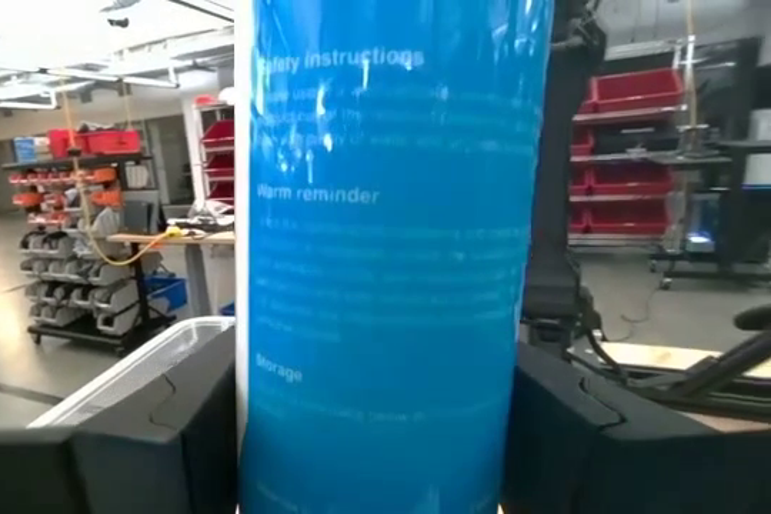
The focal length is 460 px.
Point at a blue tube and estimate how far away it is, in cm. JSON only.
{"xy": [397, 84], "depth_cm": 5.9}
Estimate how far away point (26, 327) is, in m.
3.29
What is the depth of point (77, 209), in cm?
272.2
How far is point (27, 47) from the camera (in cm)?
445.1
